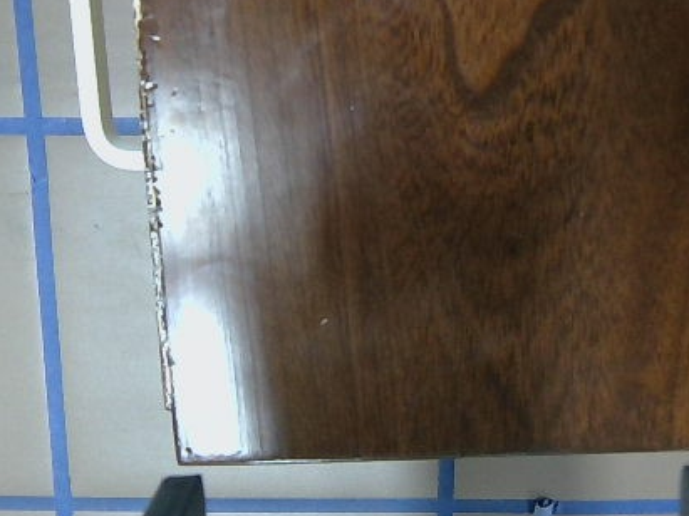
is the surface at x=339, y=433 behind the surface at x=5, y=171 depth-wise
No.
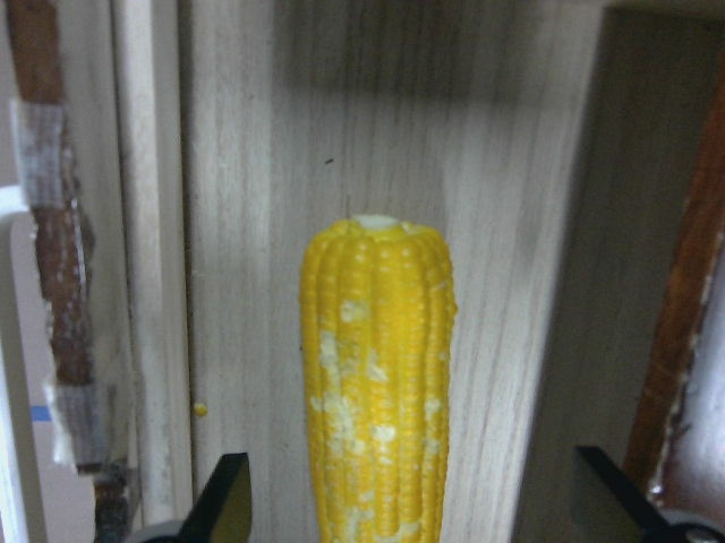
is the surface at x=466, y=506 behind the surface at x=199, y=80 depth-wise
Yes.
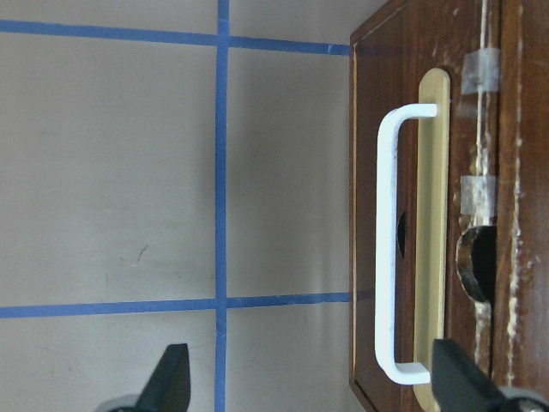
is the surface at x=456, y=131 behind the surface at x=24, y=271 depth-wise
No.
